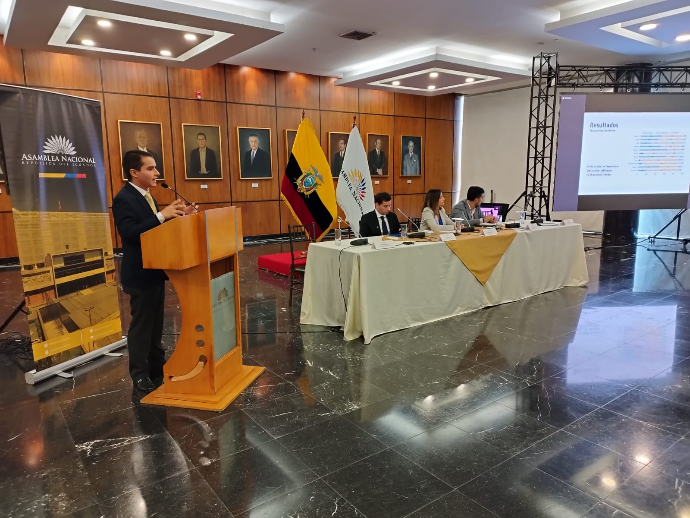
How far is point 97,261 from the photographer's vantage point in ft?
11.5

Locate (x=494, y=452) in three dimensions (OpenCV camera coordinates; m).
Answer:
(0.75, 0.97, 2.30)

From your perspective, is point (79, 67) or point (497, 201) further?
point (497, 201)

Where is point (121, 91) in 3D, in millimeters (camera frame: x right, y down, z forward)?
(-3768, -2816, 7738)

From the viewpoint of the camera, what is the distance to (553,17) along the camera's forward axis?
20.1ft

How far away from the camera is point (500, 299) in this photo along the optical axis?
4977 mm

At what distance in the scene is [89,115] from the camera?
11.2 feet

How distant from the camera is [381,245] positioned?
4.08 metres

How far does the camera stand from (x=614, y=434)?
2457 mm

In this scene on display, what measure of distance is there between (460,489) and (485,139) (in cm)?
1096

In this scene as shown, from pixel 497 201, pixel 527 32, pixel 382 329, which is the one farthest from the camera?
pixel 497 201

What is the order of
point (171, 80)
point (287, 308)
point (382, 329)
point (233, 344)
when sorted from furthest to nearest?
1. point (171, 80)
2. point (287, 308)
3. point (382, 329)
4. point (233, 344)

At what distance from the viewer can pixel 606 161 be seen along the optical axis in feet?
24.3

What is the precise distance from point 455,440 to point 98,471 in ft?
5.76

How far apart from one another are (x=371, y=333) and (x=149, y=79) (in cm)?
662

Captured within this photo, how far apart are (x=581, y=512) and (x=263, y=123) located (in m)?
8.75

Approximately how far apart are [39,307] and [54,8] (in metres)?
3.53

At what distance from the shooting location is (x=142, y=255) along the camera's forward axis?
2.68m

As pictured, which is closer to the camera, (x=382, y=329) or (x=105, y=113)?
(x=382, y=329)

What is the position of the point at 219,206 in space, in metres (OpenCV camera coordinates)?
(-2.53, -1.06, 9.27)

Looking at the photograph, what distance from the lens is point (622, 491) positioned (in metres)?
2.00

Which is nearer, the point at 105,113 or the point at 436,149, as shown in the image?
the point at 105,113

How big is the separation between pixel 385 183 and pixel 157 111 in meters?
5.19
